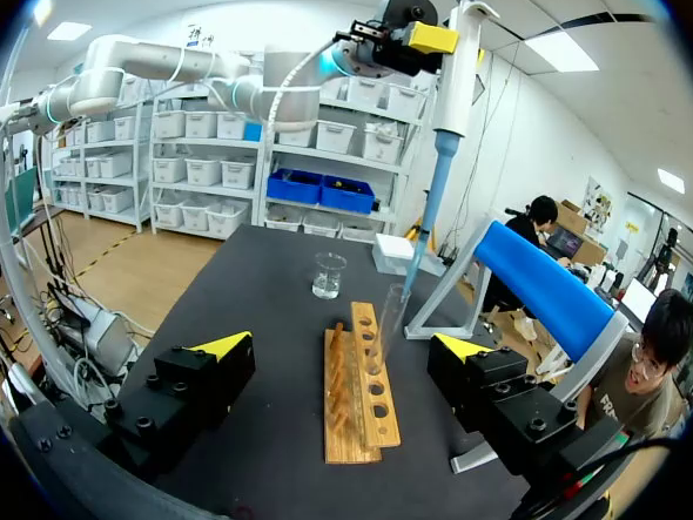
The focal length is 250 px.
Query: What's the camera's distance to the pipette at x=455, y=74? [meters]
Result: Looks like 0.128 meters.
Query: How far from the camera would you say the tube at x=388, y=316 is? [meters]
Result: 0.240 meters from the camera.
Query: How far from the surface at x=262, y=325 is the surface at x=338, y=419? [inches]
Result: I'd say 8.8 inches.
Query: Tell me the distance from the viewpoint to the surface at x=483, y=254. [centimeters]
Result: Depth: 35.8 centimeters.
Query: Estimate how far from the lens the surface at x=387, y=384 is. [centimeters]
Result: The camera is 26.6 centimeters from the surface at x=387, y=384.
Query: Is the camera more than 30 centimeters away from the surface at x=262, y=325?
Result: yes
